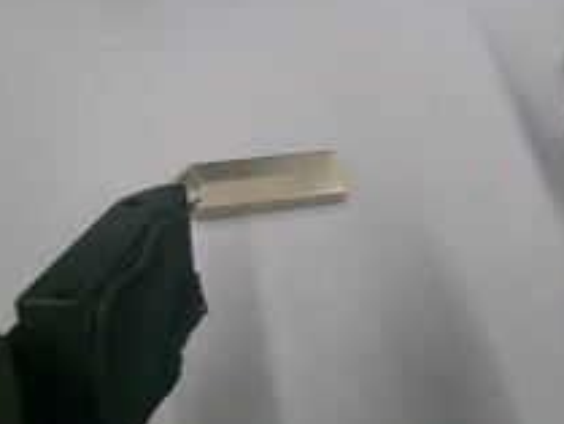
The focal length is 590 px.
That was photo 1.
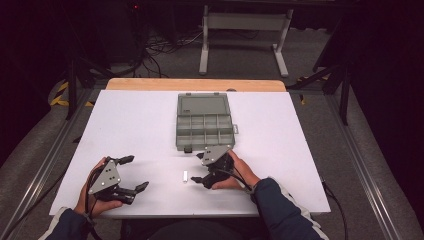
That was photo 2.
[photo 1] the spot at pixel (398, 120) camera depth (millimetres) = 153
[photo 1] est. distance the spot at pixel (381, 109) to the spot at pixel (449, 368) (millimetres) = 69
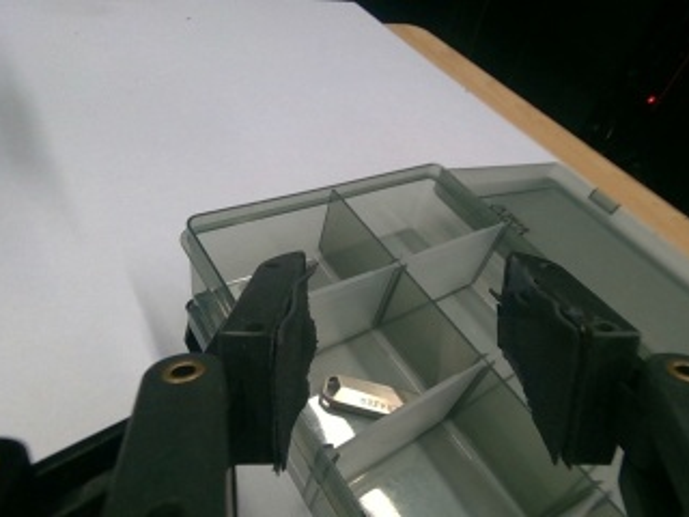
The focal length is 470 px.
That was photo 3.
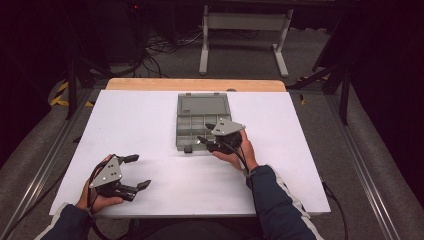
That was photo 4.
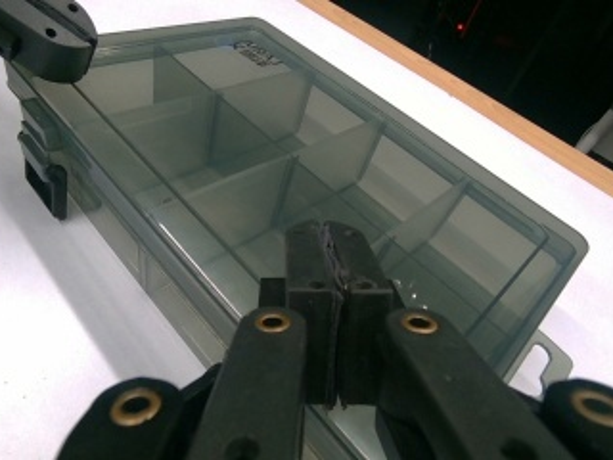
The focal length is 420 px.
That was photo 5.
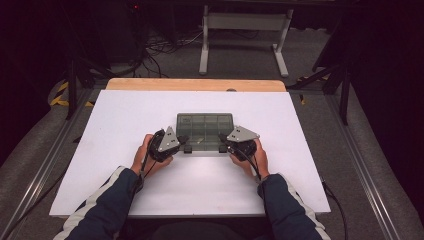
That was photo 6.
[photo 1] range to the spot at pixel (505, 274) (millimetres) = 131
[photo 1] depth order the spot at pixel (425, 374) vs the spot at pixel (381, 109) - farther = spot at pixel (381, 109)
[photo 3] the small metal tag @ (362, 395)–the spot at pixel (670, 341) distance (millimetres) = 178
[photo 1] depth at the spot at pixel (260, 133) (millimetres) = 148
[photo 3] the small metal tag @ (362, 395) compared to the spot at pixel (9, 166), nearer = small metal tag @ (362, 395)
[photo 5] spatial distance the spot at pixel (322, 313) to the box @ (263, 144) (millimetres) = 106
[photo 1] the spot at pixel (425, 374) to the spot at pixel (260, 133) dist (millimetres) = 69
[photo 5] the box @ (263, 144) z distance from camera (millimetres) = 169
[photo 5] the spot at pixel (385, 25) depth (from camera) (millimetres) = 1377
